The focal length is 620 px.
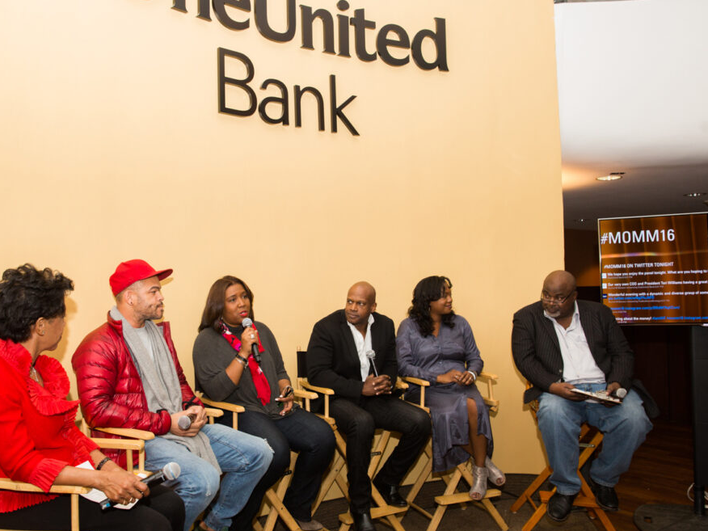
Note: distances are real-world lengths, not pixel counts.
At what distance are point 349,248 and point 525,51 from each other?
2.14 m

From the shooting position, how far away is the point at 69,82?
10.4 ft

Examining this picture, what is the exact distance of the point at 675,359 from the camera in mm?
7109

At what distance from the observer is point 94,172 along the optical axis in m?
3.20

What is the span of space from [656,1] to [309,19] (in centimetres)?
301

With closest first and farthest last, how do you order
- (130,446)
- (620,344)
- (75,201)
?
(130,446) < (75,201) < (620,344)

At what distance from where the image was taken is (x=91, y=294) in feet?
10.3

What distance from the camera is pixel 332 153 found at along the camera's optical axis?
4.08 m

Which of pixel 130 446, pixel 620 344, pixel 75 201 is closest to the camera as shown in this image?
pixel 130 446

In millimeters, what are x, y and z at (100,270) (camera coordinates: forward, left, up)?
(3173, 1308, -25)

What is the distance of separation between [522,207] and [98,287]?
3059 mm

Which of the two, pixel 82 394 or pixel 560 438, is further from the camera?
pixel 560 438

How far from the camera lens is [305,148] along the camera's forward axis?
3982 millimetres

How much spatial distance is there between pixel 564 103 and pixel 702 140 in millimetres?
1242

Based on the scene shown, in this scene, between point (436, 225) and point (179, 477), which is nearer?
point (179, 477)

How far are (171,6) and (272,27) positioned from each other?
2.09 ft

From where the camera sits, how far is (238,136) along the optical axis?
3722 millimetres

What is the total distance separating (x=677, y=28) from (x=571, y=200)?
9.06 ft

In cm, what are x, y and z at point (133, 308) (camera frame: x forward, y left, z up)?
(283, 102, -20)

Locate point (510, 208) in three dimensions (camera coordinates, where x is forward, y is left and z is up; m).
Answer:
(4.66, -1.17, 0.42)

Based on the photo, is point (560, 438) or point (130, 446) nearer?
point (130, 446)

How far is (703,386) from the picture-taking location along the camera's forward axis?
12.5 ft

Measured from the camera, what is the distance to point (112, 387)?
2.66 metres
